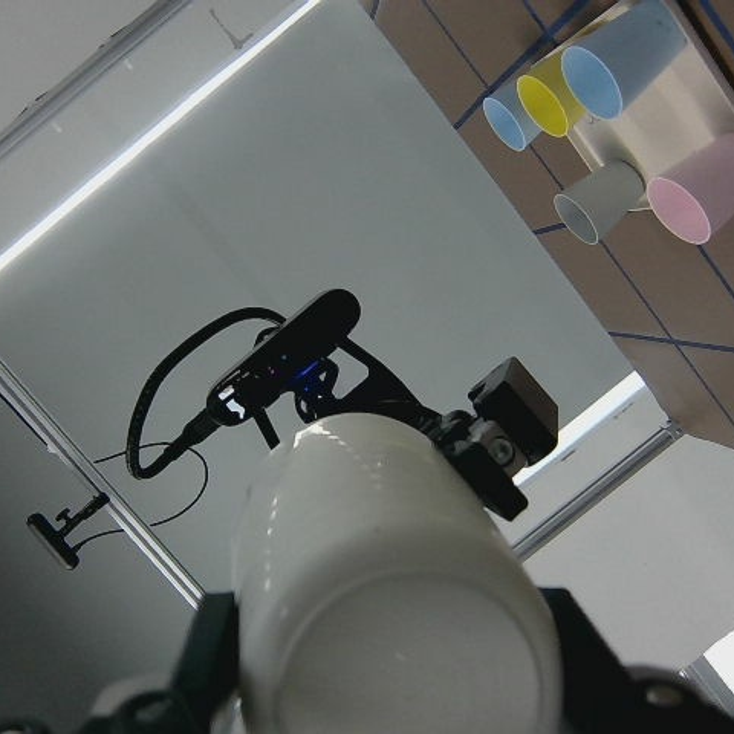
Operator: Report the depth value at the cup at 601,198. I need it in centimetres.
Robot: 84.0 cm
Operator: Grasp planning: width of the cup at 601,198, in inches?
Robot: 2.6 in
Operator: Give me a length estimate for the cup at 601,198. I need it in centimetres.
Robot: 10.0 cm
